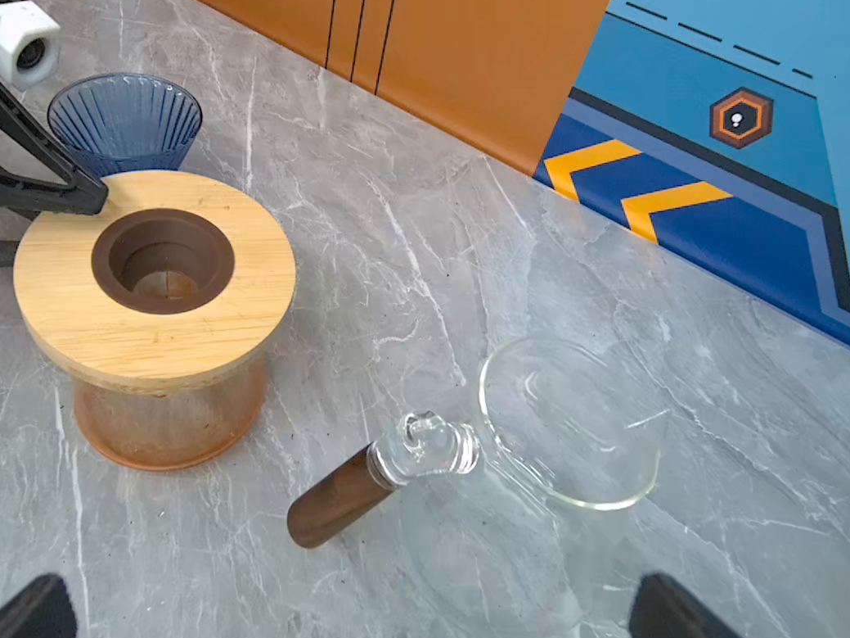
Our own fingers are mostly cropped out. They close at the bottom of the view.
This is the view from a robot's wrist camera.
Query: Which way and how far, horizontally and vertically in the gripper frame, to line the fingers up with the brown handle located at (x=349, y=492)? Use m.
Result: Left by 0.002 meters, down by 0.085 meters.
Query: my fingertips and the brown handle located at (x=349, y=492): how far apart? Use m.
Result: 0.135 meters.
